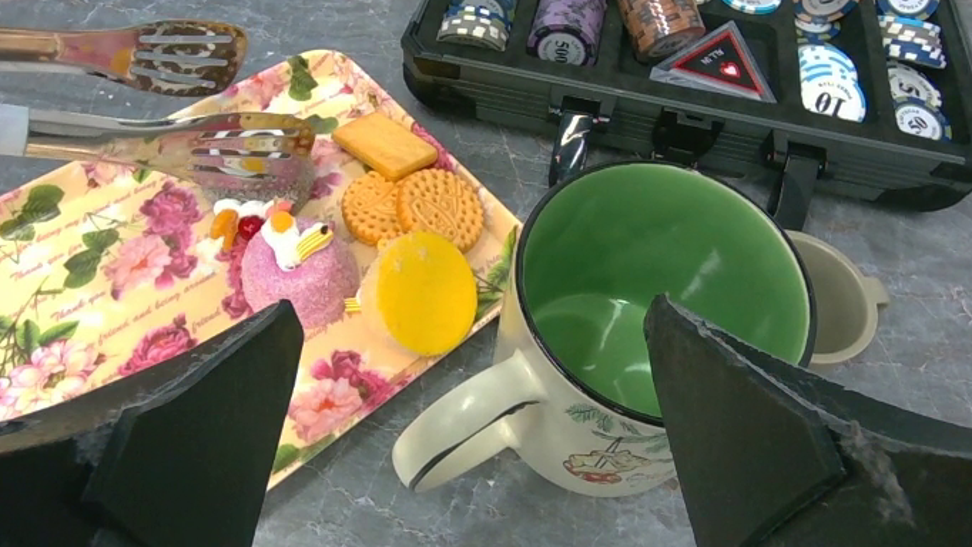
In this image, the farther of the pink cake and the yellow treat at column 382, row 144 from the gripper's fingertips is the yellow treat.
The sideways direction that takes the gripper away from the floral tray at column 60, row 289 is right.
Direction to move the gripper sideways, away from the green-lined mug: left.
Considering only the image's vertical axis, the way the yellow treat lies from the green-lined mug is up.
The way the yellow treat must go, vertically in the frame, to land at the floral tray at column 60, row 289 is down.
